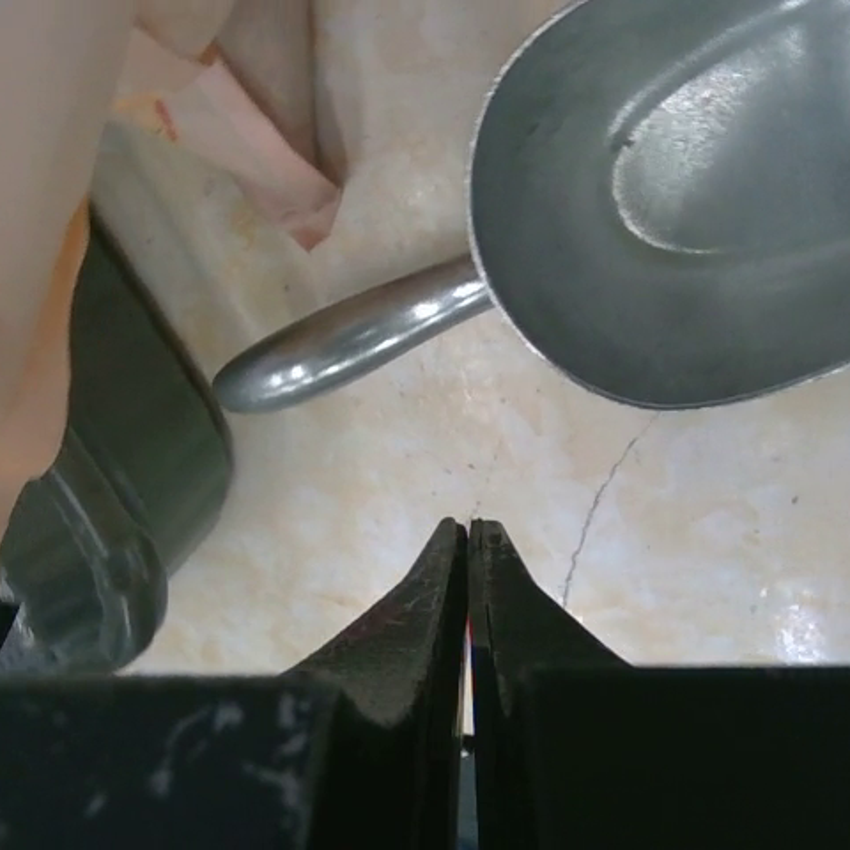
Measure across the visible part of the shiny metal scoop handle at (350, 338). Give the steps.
True size: about 1.8 cm
Endpoints: (333, 304), (367, 373)
Size in the image = sqrt((367 - 333)^2 + (373 - 304)^2) = 77 px
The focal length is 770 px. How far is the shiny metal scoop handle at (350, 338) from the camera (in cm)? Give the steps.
Distance = focal length * true size / size in the image = 770 * 1.8 / 77 = 18.0 cm
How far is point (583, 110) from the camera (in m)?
0.17
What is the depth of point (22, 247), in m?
0.10
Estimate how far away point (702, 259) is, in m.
0.18
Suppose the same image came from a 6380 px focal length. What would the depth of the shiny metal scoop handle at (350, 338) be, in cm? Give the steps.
Distance = focal length * true size / size in the image = 6380 * 1.8 / 77 = 149.1 cm
